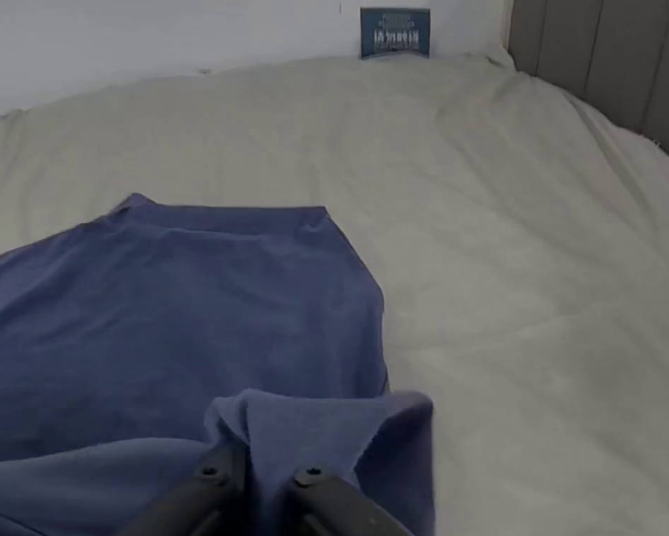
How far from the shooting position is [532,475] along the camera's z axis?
213 mm

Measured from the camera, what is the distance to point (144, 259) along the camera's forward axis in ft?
1.031

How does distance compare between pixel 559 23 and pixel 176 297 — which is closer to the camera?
pixel 176 297

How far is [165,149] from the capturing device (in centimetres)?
50.1

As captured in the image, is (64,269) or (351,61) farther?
(351,61)

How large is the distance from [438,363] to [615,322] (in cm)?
16.6

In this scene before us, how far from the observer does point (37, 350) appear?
0.252m

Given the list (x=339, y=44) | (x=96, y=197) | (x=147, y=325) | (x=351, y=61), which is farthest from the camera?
(x=339, y=44)

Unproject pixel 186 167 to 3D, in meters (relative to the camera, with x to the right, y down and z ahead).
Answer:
(-0.179, -0.125, 0.460)

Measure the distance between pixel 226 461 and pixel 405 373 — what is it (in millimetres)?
190

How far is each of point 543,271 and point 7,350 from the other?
46.0 centimetres

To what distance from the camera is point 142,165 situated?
1.547ft

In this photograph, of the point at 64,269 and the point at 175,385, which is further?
the point at 64,269

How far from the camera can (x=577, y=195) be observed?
1.341 feet

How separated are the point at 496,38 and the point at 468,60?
162mm

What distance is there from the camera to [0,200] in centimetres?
42.3

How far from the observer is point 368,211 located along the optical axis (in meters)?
0.388

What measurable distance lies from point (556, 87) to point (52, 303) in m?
0.865

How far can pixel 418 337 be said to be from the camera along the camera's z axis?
0.285 meters

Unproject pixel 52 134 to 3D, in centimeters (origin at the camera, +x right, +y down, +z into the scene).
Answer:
(-50.5, -25.2, 58.6)

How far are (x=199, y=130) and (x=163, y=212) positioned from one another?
254 mm

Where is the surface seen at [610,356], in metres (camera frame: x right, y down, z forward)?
(0.218, 0.066, 0.267)

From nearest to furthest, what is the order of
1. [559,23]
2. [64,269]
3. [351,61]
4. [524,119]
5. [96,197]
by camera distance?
[64,269], [96,197], [524,119], [559,23], [351,61]
